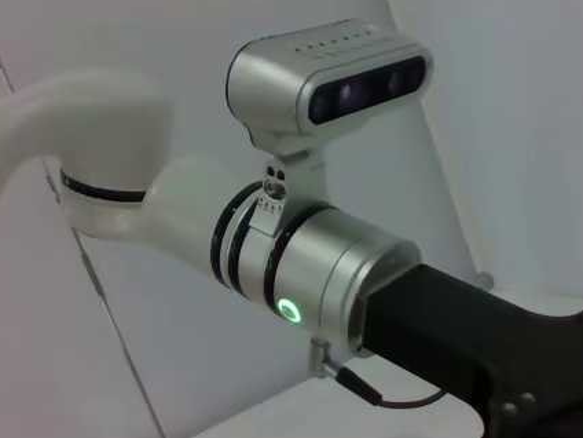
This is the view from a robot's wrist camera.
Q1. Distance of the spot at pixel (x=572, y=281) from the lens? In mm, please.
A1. 774 mm

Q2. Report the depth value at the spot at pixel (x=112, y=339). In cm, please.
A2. 79.0 cm

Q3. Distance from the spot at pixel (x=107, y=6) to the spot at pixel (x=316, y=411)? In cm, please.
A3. 41.8 cm

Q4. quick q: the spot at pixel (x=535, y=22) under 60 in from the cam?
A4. yes

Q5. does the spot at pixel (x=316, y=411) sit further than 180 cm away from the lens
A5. no

